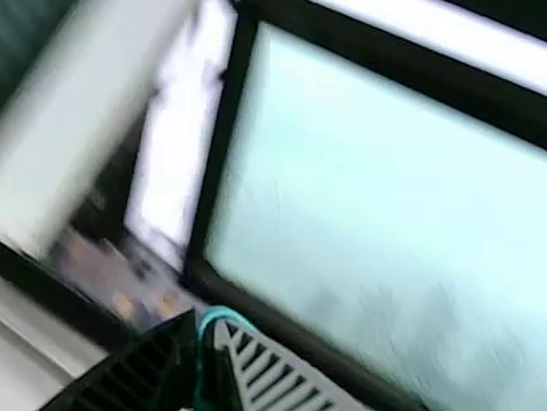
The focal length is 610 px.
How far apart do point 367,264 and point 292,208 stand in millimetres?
140

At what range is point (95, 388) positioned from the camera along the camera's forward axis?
0.328 ft

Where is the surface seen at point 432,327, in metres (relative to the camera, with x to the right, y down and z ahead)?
(0.228, 0.176, 0.893)

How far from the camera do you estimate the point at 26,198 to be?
63.1cm

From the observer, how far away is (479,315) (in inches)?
33.62

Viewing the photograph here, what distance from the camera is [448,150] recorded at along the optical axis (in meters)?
0.80

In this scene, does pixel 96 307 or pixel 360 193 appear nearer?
pixel 96 307

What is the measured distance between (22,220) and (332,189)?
0.45 m

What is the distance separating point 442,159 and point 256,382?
2.434 feet

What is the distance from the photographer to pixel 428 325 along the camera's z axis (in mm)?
896

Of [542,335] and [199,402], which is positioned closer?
[199,402]

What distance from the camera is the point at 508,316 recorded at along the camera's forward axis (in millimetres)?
835

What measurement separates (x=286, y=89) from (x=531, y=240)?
376 mm

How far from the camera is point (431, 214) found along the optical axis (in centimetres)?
84.2

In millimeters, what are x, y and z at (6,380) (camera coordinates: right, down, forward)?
(-235, 154, 510)

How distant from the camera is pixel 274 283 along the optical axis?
100.3cm

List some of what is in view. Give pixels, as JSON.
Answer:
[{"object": "window", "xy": [428, 251]}]
